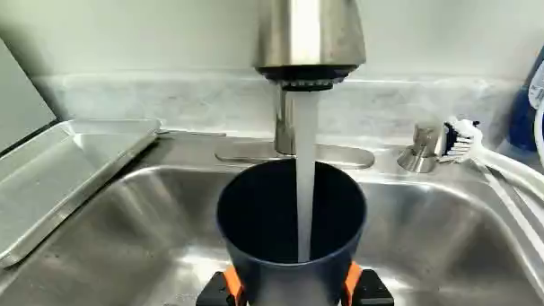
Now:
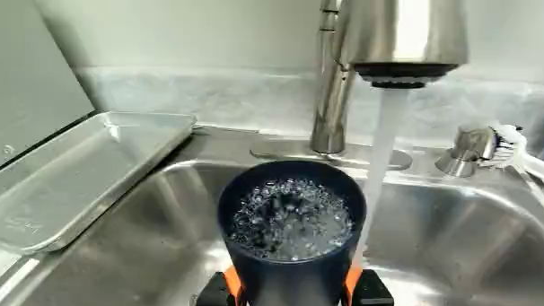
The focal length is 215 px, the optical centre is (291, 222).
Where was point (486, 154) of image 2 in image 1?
[437, 150]
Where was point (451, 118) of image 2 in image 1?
[411, 115]
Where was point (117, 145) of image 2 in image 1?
[81, 153]
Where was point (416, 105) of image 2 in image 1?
[376, 104]
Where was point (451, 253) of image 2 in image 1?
[418, 247]
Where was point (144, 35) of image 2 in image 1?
[103, 41]
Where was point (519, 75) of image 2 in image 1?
[475, 70]
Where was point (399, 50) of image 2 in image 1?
[295, 53]
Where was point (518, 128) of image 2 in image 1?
[475, 123]
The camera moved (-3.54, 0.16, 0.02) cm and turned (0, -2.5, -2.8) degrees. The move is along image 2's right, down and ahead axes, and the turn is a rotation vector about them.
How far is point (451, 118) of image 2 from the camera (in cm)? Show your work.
Same point in image 1: (411, 115)
Lens distortion: small
With the camera's turn undone = (411, 115) rotated by (0, 2.5, 2.8) degrees = (429, 119)
Parallax in x = 429 - 451 = -22 px
Pixels from centre = 429 - 291 = 138 px
Depth = (focal length * move right - pixels from centre * move ahead) / parallax = (215 * (-3.54) - 138 * 0.02) / (-22) = (-761.1 - 2.76) / (-22) = -763.86 / (-22) = 34.7 cm
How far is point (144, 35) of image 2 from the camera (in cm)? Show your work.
Same point in image 1: (103, 41)
Lens distortion: too large to triangulate
Depth: about 37.5 cm
